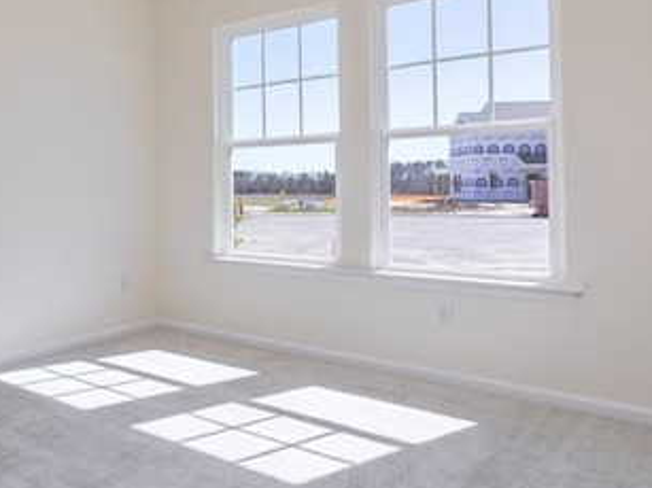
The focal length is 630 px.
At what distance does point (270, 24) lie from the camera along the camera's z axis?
4142mm

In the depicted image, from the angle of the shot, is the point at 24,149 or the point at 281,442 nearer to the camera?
the point at 281,442

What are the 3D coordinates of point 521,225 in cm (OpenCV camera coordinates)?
(98, -11, 347)

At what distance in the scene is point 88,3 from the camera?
13.2ft

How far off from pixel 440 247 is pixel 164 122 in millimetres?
2268

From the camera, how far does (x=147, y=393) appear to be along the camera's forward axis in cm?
329

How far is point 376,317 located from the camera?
3.81m

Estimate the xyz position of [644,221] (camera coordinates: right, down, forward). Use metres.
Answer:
(1.40, -0.12, 3.10)

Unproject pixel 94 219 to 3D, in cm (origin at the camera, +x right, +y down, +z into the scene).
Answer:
(-162, -17, 420)

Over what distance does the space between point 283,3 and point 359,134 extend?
1.04m

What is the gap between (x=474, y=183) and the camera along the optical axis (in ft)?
11.7

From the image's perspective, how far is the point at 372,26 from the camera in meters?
3.70

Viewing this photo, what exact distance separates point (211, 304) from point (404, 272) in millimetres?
1480

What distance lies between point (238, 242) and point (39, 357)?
1.54m

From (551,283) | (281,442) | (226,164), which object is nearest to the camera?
(281,442)

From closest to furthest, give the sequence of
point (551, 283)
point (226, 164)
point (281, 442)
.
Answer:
point (281, 442), point (551, 283), point (226, 164)

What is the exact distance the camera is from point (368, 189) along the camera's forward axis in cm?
382

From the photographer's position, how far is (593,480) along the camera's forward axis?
2.59 m

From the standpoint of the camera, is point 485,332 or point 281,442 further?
point 485,332

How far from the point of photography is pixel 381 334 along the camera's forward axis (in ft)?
12.5

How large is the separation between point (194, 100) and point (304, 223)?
4.10ft

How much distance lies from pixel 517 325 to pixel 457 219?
62cm

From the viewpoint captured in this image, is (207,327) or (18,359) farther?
(207,327)
